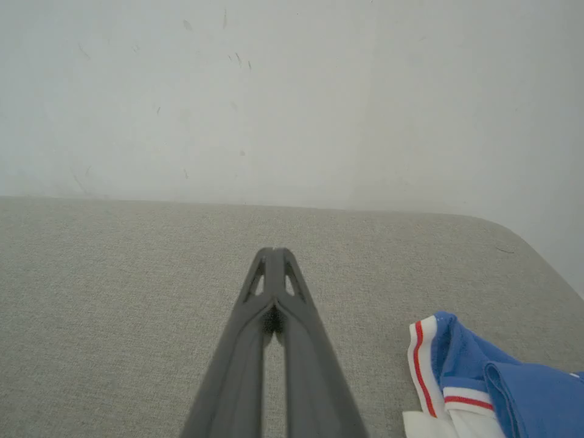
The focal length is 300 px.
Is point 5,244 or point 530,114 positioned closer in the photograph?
point 5,244

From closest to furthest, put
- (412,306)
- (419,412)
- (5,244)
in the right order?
(419,412) < (412,306) < (5,244)

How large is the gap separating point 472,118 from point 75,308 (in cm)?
63.6

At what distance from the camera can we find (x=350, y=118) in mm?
541

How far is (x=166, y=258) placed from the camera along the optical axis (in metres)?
0.343

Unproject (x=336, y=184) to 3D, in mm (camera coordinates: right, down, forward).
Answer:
(88, -71, 614)

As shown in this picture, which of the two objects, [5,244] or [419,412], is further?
[5,244]

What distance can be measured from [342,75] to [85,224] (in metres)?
0.461

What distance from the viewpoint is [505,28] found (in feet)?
1.490

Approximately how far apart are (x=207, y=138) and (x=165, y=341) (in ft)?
1.395

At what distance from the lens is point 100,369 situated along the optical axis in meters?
0.226

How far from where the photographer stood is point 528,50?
46.8cm

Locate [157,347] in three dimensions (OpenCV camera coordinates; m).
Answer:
(-0.112, 0.108, 0.243)

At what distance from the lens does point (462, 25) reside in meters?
0.455

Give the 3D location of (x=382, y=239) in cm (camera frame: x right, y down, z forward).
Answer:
(11.7, 2.7, 39.6)

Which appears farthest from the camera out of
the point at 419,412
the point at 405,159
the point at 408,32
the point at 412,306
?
the point at 405,159

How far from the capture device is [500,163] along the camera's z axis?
1.864 ft

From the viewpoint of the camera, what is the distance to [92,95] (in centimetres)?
54.6

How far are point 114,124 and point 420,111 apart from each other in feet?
1.897

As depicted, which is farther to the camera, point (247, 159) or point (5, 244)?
point (247, 159)

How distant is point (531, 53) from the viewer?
1.542 feet

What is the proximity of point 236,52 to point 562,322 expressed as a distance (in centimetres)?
55.5

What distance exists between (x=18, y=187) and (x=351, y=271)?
82.3 cm
